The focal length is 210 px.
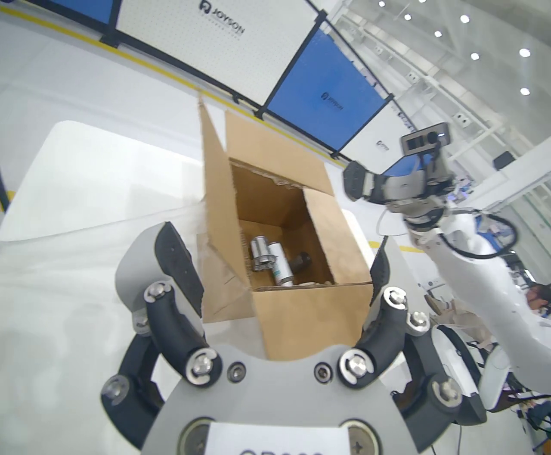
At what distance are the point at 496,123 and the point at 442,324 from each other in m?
5.962

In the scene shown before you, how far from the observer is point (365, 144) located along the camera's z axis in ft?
10.667

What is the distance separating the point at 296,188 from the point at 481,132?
7141mm

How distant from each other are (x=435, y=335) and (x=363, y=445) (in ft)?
7.022

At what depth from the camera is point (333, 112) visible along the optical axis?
2.632m

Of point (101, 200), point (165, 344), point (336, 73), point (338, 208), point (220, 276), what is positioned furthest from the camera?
point (336, 73)

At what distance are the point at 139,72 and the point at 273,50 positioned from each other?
1.214m

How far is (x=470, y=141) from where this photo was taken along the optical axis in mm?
5070

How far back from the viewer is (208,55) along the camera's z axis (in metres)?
1.823

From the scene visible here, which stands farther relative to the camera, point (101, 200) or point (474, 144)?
point (474, 144)

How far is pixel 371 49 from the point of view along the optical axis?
17.007ft

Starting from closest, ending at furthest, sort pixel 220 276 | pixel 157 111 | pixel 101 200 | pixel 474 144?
1. pixel 220 276
2. pixel 101 200
3. pixel 157 111
4. pixel 474 144

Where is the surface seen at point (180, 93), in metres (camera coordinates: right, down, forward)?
(-0.894, -1.184, 1.759)

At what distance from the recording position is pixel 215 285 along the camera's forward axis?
0.298 m

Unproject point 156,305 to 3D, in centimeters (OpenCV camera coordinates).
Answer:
(-4.4, 2.8, 7.1)

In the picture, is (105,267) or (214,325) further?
(214,325)

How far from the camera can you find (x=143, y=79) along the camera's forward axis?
1.565 metres

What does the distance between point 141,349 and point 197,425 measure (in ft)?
0.134

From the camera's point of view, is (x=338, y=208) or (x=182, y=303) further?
(x=338, y=208)

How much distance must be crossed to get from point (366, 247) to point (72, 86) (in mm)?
1904

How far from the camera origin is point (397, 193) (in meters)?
0.290

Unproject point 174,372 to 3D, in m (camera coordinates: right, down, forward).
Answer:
(-0.152, 0.207, 0.282)

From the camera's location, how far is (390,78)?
5.304 m
